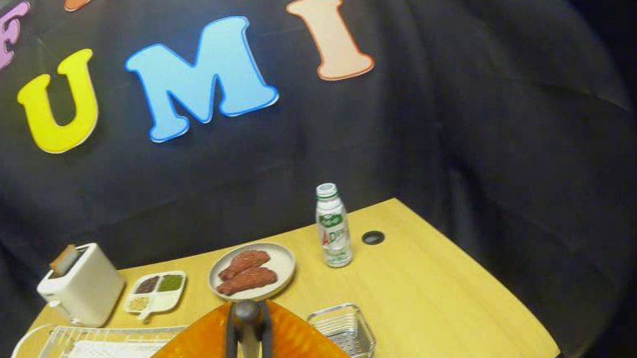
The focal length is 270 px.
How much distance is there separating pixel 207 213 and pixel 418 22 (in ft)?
3.001

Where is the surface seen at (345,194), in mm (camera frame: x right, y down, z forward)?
(81, 51, 785)

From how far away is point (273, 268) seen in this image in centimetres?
56.6

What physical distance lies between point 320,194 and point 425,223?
0.336m

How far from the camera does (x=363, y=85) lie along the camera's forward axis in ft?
2.330

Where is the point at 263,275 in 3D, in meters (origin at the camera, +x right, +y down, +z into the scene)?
(-0.107, 0.230, 0.525)

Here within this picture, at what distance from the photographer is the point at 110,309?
1.422 feet

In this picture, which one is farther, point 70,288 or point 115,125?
point 115,125

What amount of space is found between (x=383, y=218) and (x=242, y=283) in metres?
0.430

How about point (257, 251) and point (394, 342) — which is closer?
point (394, 342)

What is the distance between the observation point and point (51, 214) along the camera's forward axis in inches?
20.71

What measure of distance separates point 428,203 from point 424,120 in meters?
0.309

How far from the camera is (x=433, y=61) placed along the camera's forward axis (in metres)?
0.708

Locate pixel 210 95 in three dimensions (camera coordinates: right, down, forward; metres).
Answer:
(-0.256, -0.245, 0.610)

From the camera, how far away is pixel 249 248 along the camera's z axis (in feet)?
2.126

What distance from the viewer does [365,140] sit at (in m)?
0.755

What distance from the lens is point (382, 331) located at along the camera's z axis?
36.5 cm

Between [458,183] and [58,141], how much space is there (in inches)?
48.47

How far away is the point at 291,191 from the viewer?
2.415 feet

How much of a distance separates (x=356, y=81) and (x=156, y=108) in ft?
1.748

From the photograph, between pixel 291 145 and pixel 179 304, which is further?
pixel 291 145
